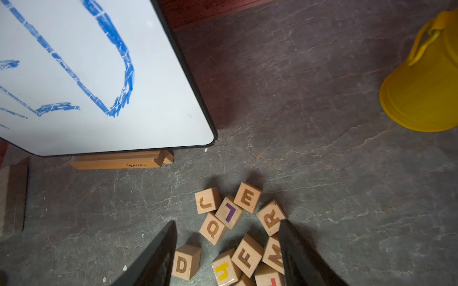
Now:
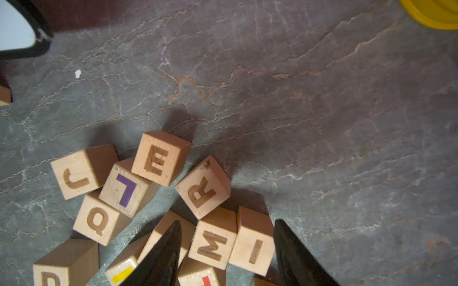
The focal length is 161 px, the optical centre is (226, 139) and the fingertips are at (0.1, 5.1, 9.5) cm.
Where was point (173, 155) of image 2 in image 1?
[256, 195]
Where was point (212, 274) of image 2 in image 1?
[277, 277]
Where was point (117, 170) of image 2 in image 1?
[226, 200]
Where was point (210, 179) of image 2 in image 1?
[277, 211]
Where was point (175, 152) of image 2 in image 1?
[258, 193]
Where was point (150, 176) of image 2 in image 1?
[243, 205]
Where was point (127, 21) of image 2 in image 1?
[232, 126]
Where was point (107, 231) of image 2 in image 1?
[217, 235]
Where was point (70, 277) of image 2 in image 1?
[192, 262]
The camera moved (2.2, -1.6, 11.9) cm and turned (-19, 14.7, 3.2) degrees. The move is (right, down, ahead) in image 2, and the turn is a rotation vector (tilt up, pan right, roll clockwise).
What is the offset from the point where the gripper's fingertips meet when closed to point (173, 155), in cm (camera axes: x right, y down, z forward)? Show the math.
In image 1: (256, 195)
Lens distortion: small
With the camera's turn undone = (256, 195) rotated by (19, -14.7, -3.2) degrees = (215, 138)
Shift in x = 215 - 173 = 42 px
Pixels from centre = 215 - 226 = -11 px
Depth = (focal length * move right - pixels from centre * move ahead) / shift = (161 * 2.2 - (-11) * 11.9) / 42 = (354.2 - (-130.9)) / 42 = 485.1 / 42 = 11.6 cm
Right of the camera = (x - centre x) * depth / focal length = (173 - 226) * 11.6 / 161 = -3.8 cm
Down from the camera = (y - centre y) * depth / focal length = (155 - 139) * 11.6 / 161 = 1.2 cm
Offset = (right, down, depth) - fingertips = (-3.8, 1.2, 11.6) - (0.1, 5.1, 9.5) = (-3.9, -3.9, 2.1) cm
Between the fingers? no
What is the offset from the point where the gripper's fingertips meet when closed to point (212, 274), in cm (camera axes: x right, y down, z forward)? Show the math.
In image 1: (277, 277)
Lens distortion: small
With the camera's turn undone = (277, 277) rotated by (19, -14.7, -3.2) degrees = (233, 198)
Shift in y = 198 - 274 = -76 px
Pixels from centre = 198 - 139 = 59 px
Depth = (focal length * move down - pixels from centre * move ahead) / shift = (161 * (-1.6) - 59 * 11.9) / (-76) = (-257.6 - 702.1) / (-76) = -959.7 / (-76) = 12.6 cm
Right of the camera ~ -1.1 cm
Down from the camera ~ 9.9 cm
Offset = (right, down, depth) - fingertips = (-1.1, 9.9, 12.6) - (0.1, 5.1, 9.5) = (-1.2, 4.8, 3.1) cm
Between the fingers? no
